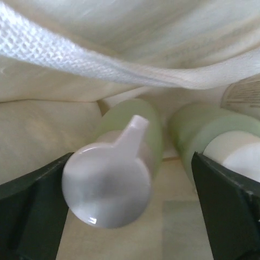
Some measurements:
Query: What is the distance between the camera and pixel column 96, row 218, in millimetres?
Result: 103 mm
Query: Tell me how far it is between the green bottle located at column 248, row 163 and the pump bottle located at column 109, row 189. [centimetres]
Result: 7.3 cm
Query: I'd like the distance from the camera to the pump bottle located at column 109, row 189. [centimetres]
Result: 10.0 cm
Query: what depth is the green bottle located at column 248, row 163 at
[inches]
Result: 4.2 in
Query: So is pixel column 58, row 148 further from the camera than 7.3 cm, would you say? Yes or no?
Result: Yes
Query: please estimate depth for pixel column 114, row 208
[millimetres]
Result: 102 mm
